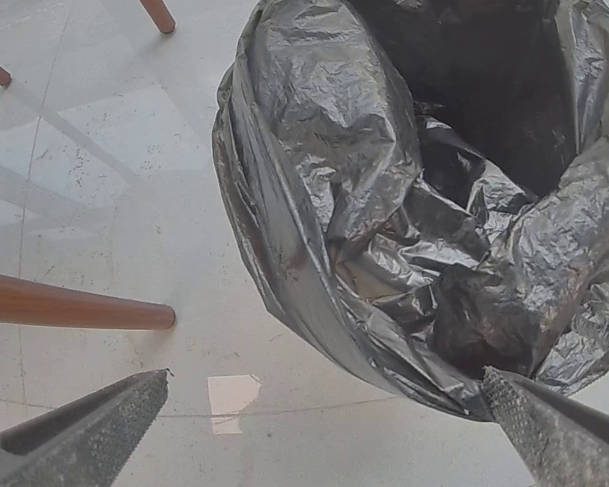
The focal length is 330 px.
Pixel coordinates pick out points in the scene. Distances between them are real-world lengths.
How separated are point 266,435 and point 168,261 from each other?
23.3cm

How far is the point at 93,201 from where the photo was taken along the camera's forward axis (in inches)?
15.94

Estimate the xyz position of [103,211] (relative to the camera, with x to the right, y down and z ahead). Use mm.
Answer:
(-266, -38, 402)

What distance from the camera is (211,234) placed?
1.289 ft

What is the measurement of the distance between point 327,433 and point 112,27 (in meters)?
0.69

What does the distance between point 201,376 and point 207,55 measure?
43.7 centimetres

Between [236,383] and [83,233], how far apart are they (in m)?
0.28

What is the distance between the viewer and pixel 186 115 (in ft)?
1.38

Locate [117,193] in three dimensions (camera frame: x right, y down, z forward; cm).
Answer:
(-24.7, -6.2, 40.5)

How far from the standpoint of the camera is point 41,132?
42.8 centimetres

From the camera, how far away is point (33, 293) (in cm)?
18.0

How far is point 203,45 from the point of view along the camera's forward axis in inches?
17.47

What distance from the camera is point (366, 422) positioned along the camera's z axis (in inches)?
13.96

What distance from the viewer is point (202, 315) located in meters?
0.38

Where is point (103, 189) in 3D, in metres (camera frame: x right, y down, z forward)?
(-0.271, -0.069, 0.407)

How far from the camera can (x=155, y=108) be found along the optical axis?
1.398 ft

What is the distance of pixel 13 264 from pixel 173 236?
0.878 feet

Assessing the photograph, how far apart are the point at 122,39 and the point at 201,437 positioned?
59.7cm
